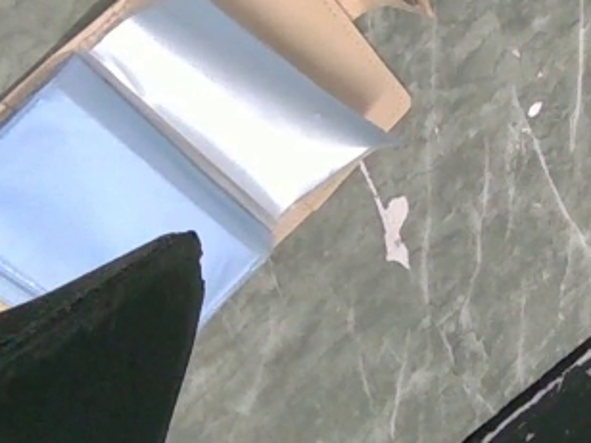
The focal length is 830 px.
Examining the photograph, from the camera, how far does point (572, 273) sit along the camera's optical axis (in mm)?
397

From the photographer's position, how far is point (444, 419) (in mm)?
392

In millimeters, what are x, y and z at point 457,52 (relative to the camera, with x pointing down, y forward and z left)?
(-69, 330, -66)

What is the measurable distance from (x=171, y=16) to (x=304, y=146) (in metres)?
0.062

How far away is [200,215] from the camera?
0.295 metres

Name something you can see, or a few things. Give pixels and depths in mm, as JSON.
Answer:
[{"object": "card holder", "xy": [133, 142], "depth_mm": 282}]

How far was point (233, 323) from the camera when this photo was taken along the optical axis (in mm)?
330

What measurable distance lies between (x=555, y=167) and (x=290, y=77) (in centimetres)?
15.0

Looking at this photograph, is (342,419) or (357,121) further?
(342,419)

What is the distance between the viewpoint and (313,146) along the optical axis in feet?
0.965

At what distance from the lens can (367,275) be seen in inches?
13.70

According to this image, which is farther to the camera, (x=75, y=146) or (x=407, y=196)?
(x=407, y=196)

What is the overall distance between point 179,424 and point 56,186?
0.110 meters

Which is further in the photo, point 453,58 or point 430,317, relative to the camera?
point 430,317

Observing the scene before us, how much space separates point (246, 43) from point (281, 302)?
10.8cm

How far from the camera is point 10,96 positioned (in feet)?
0.893

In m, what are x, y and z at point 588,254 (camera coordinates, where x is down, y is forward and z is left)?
(0.017, 0.398, -0.146)

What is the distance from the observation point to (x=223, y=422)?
34.3 centimetres
